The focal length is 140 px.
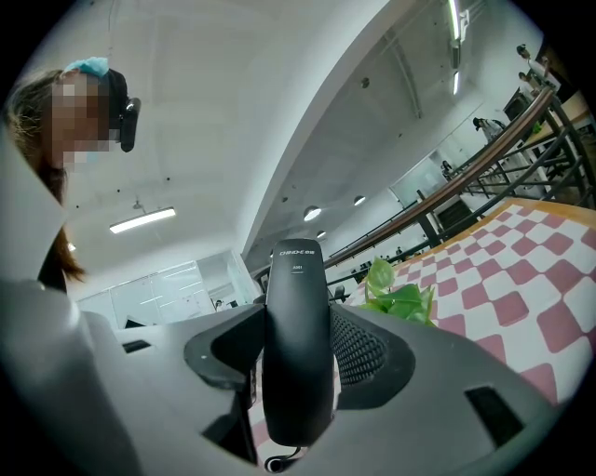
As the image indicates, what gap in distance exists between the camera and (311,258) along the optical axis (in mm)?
129

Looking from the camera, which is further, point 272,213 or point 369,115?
point 272,213

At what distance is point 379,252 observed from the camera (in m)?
5.682

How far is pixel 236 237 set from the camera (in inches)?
135.09

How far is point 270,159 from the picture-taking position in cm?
155.0

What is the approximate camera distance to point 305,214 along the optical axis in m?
3.517

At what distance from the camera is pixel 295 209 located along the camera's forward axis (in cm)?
478.2

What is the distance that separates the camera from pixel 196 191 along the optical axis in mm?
2621

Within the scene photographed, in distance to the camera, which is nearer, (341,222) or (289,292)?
(289,292)

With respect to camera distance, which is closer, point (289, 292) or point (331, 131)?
point (289, 292)

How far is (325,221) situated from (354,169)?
2539 mm

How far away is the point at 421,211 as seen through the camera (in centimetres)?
66.6

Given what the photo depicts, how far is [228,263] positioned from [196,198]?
189.8cm

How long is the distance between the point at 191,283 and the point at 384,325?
3.495 metres

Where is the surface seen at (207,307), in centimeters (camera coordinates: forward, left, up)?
(244.0, 187.7, -146.9)

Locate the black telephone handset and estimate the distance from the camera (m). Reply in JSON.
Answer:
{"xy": [299, 279], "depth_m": 0.117}

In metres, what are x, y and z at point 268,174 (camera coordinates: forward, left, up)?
(1.645, 0.359, 0.784)

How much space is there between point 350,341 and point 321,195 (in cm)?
497.0
